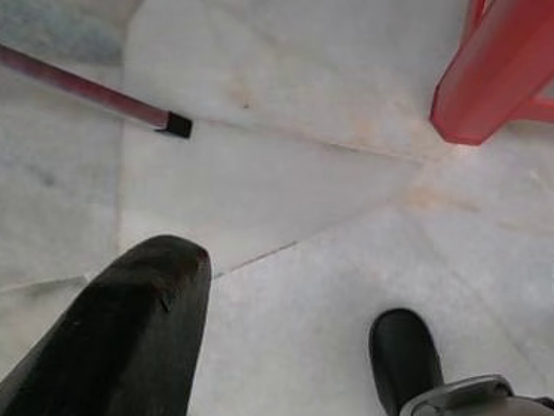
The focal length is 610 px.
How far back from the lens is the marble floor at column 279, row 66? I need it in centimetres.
68.8cm
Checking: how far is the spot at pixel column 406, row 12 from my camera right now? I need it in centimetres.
67.8cm
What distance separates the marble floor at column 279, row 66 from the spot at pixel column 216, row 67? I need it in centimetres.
7.2cm
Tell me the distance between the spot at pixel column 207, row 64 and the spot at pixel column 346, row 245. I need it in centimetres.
25.7cm
